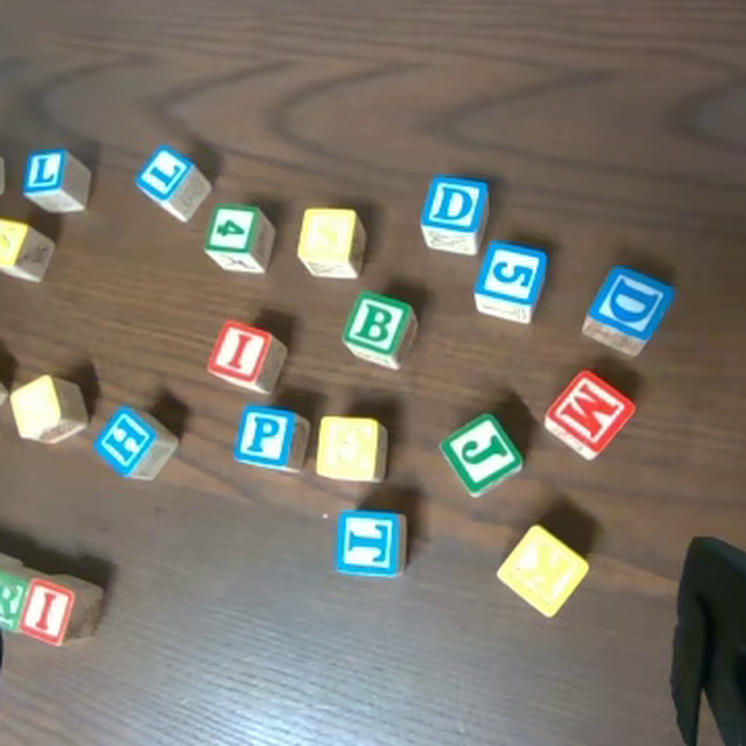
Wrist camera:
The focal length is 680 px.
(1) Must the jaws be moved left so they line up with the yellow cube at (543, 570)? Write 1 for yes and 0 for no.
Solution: 0
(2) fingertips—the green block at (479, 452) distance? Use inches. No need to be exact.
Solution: 10
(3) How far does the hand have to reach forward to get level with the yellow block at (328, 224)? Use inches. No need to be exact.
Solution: 12
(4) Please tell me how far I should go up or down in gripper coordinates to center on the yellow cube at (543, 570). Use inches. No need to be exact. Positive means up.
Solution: -5
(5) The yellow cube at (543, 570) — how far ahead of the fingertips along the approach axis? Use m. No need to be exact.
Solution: 0.17
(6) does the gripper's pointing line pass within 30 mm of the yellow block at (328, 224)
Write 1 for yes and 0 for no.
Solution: 1
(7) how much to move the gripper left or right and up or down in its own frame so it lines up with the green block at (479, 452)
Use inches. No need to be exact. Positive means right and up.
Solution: (3, -4)
